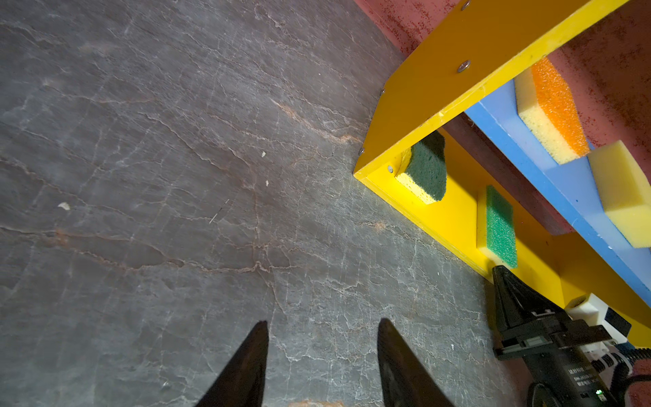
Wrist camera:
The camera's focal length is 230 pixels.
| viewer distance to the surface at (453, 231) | 0.334 m |
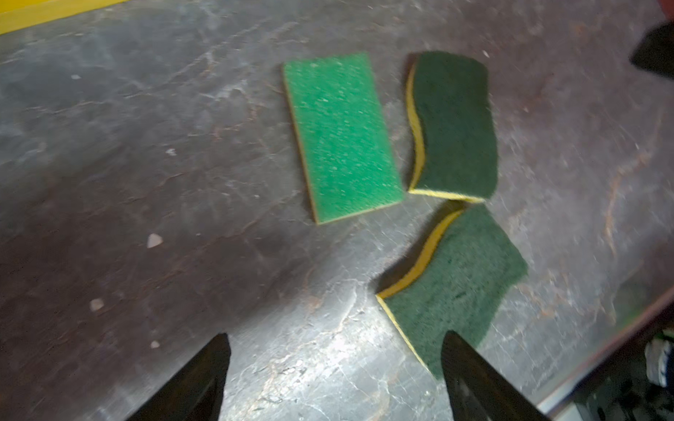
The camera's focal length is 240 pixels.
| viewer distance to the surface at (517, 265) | 0.194 m |
